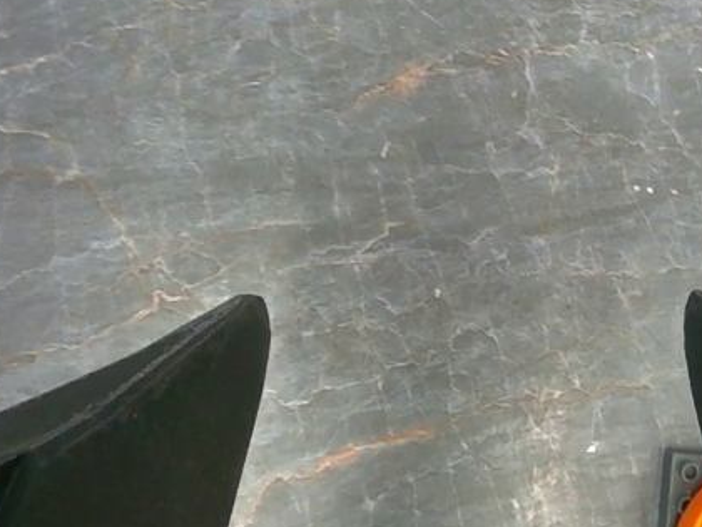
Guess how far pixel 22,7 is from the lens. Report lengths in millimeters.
The depth is 345 mm.
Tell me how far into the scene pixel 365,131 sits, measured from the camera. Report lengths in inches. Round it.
I'd estimate 14 in.
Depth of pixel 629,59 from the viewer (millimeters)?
I'd estimate 353 mm.
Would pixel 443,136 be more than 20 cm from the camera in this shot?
Yes.
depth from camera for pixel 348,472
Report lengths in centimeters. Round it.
Looks like 34 cm.
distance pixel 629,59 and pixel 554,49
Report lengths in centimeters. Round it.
That's roughly 4 cm.
